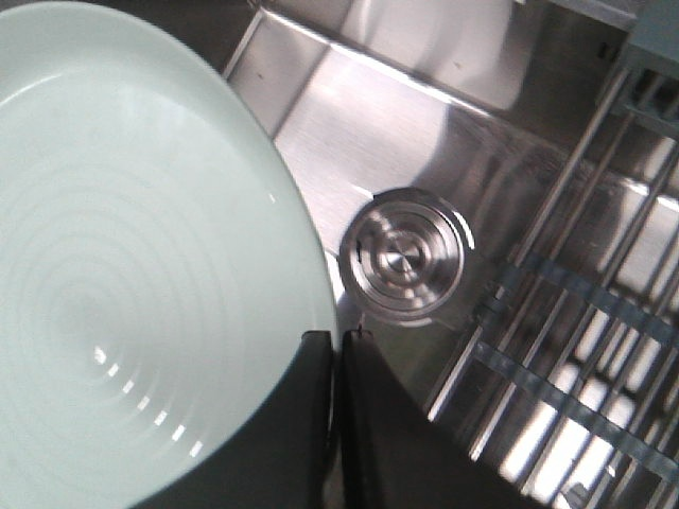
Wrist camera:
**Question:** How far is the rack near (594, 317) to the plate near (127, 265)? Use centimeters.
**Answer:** Around 30.2 cm, point to point.

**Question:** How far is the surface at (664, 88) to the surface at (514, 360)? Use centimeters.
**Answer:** Around 19.2 cm, point to point.

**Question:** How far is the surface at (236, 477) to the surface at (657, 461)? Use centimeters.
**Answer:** Around 34.1 cm, point to point.

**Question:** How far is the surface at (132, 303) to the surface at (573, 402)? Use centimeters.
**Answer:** Around 28.1 cm, point to point.

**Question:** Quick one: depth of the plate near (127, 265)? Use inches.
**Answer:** The camera is 6.3 in from the plate near (127, 265).

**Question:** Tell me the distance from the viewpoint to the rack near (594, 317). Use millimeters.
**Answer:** Close to 348 mm.

